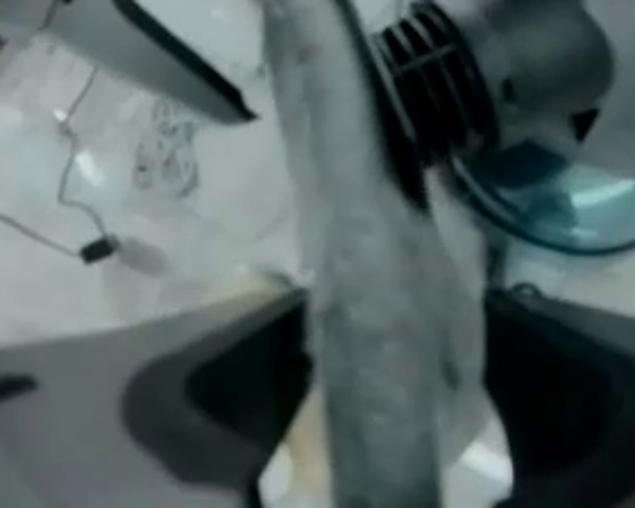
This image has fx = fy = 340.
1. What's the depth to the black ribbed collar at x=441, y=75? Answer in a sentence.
Measured from the camera, the black ribbed collar at x=441, y=75 is 0.08m away.
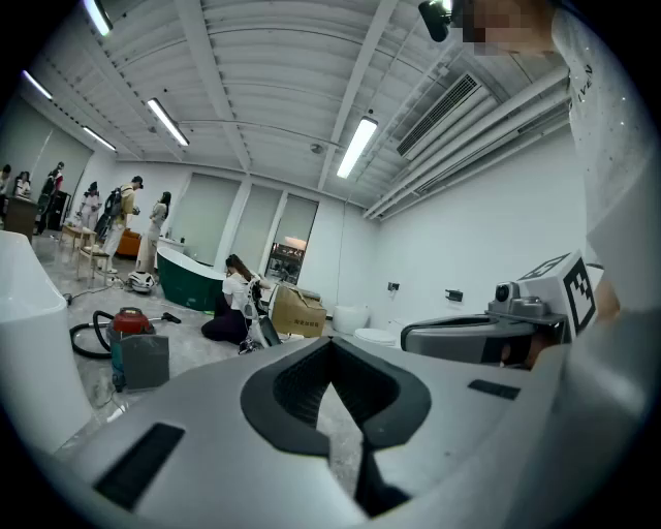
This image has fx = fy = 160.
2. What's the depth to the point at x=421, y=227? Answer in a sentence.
Measured from the camera, the point at x=421, y=227 is 2.23m away.
